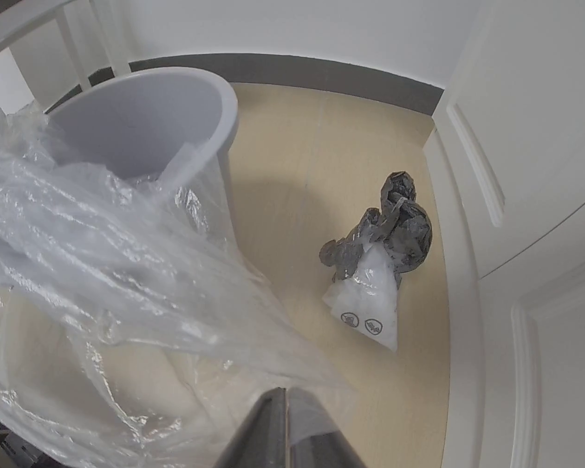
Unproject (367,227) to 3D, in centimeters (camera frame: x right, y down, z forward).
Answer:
(8.4, -0.8, 26.6)

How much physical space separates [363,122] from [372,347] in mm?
534

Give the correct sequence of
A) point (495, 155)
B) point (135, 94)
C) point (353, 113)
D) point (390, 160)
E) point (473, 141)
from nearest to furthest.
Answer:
1. point (135, 94)
2. point (495, 155)
3. point (473, 141)
4. point (390, 160)
5. point (353, 113)

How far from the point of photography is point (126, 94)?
0.665 ft

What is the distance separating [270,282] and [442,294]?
0.272 m

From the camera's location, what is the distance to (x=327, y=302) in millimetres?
298

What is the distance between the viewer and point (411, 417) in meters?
0.237

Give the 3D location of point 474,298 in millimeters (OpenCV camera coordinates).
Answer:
(241, 77, 264)

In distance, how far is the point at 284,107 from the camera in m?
0.604

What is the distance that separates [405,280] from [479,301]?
0.383ft

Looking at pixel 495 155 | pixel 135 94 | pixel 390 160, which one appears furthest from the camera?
pixel 390 160

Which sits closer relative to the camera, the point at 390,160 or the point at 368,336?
the point at 368,336

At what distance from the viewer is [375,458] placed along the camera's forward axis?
0.208 m

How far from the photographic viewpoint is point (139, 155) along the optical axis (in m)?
0.257

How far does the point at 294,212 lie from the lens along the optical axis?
0.407 meters

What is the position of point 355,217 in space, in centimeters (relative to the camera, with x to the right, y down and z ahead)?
(10.9, -3.0, 41.0)

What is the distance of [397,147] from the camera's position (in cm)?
53.9

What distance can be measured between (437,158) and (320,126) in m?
0.271

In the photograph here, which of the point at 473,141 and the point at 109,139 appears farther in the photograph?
the point at 473,141

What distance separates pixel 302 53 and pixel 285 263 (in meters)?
0.599

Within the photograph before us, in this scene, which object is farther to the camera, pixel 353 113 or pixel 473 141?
pixel 353 113

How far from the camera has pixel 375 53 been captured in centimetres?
55.4

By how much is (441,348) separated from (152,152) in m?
0.467
